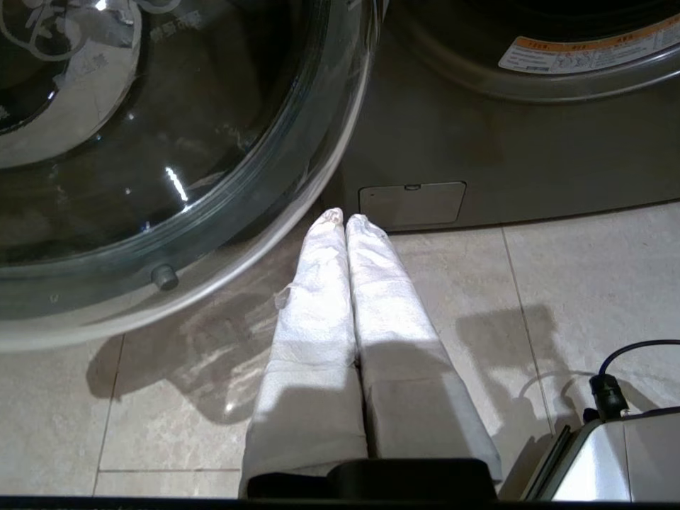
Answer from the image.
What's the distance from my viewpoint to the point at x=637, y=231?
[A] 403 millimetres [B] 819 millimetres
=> [B]
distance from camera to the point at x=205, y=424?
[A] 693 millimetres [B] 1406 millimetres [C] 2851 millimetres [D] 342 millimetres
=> [A]
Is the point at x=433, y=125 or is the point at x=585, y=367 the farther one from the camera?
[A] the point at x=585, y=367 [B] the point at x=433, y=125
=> [A]
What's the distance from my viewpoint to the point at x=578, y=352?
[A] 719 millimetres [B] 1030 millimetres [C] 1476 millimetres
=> [A]
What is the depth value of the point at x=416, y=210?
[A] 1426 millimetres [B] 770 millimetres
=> [B]
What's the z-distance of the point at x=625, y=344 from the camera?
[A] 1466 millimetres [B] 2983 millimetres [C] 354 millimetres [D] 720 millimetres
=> [D]
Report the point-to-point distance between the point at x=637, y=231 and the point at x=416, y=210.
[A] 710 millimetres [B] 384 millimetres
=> [B]
